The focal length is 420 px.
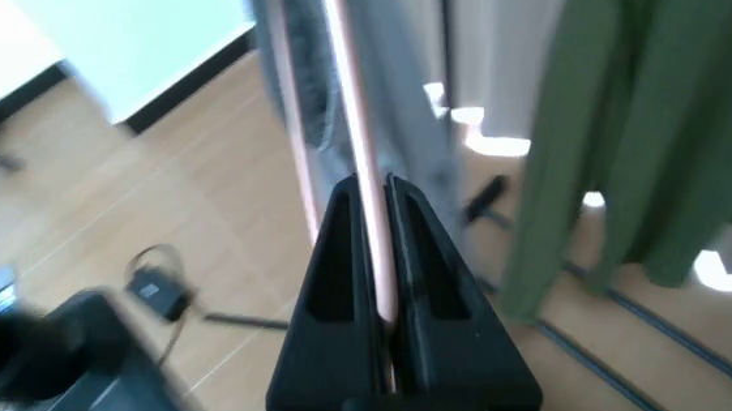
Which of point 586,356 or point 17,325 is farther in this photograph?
point 586,356

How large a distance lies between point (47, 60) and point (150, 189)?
1.18m

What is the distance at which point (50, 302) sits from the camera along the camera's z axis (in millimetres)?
1363

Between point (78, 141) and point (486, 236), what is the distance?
5.673 feet

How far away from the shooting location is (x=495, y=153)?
116.0cm

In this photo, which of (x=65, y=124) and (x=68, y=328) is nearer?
(x=68, y=328)

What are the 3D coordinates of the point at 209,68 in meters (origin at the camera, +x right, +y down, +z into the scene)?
(-0.638, -0.557, 1.685)

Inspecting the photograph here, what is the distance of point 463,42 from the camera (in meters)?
0.99

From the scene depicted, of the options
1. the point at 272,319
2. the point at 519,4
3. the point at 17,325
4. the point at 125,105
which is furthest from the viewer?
the point at 125,105

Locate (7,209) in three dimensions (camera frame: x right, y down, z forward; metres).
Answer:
(-1.492, 0.016, 1.660)

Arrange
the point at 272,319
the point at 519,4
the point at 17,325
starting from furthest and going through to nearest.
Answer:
the point at 272,319 → the point at 519,4 → the point at 17,325

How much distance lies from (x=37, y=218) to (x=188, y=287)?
0.85 meters

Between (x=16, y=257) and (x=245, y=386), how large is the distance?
44.71 inches

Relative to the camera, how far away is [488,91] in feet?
3.50

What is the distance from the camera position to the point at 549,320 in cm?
93.9

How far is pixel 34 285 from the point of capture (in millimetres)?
1411

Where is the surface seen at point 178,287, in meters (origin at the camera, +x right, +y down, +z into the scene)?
(-0.542, 0.237, 1.187)

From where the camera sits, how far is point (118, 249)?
4.575 ft

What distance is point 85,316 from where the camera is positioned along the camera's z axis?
0.44 metres

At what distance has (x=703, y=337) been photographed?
0.85 m

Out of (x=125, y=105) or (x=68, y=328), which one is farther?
(x=125, y=105)

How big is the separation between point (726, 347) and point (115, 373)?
1032 mm

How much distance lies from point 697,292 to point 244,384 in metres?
1.03
